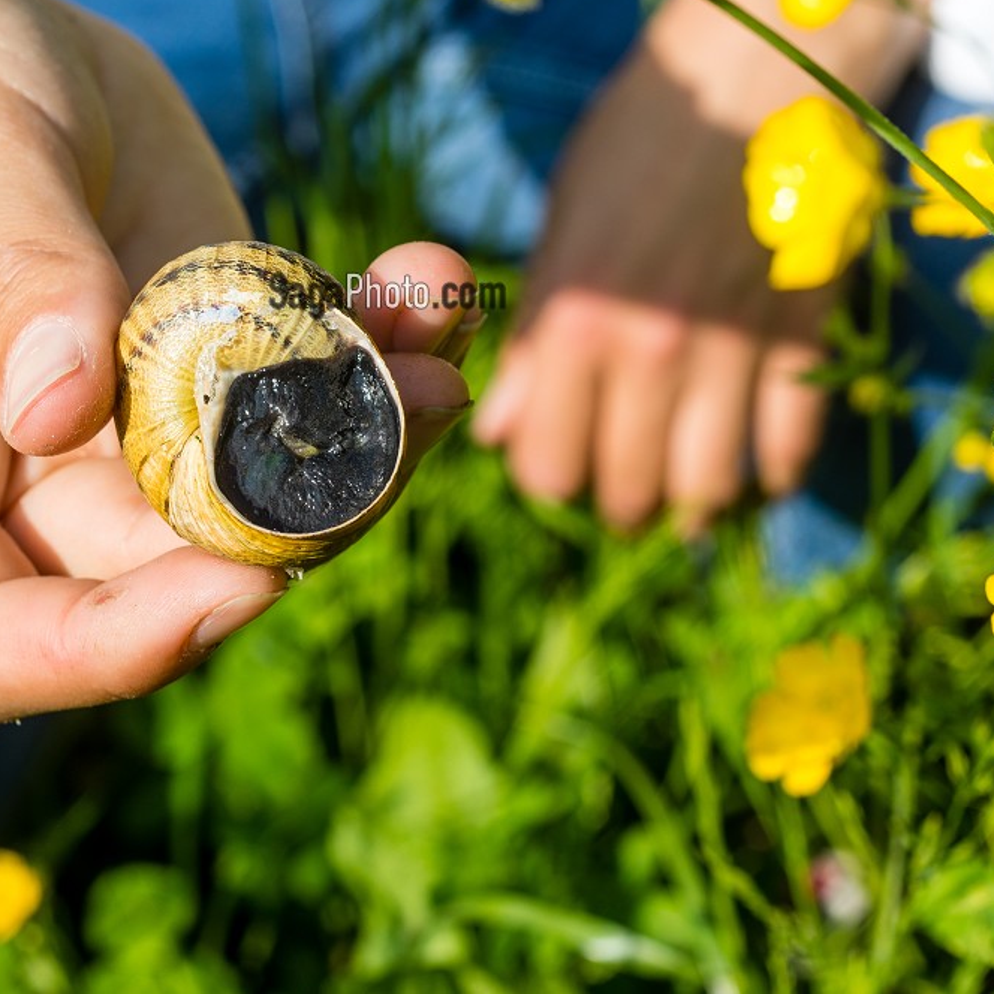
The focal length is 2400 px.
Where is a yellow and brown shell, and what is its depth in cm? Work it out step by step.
Pixel: (256, 407)
Endpoints: (181, 256), (328, 554)
Size in pixels = sqrt((328 - 181)^2 + (554 - 256)^2) = 332 px
Real size: about 4.3 cm
Depth = focal length * real size / size in pixels = 2400 * 4.3 / 332 = 31.1 cm
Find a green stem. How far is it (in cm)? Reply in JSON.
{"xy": [774, 42], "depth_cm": 27.1}
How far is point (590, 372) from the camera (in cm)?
47.2
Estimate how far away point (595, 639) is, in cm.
49.4
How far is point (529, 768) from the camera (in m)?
0.47
